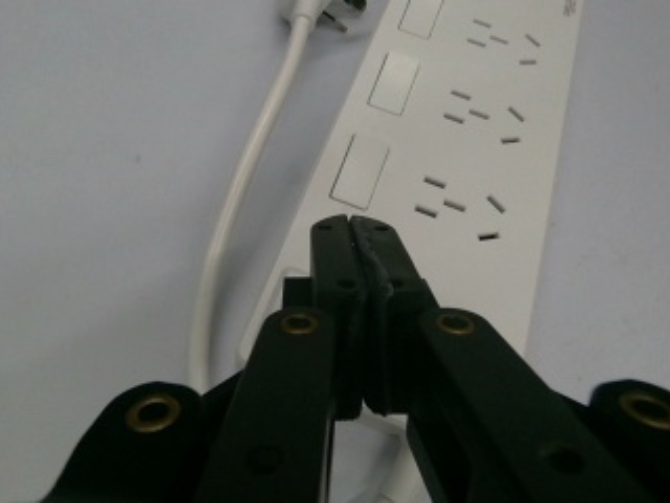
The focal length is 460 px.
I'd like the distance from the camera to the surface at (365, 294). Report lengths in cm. About 8.3 cm
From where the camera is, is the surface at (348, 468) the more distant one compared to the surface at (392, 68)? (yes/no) No
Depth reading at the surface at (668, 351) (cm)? About 17.7 cm
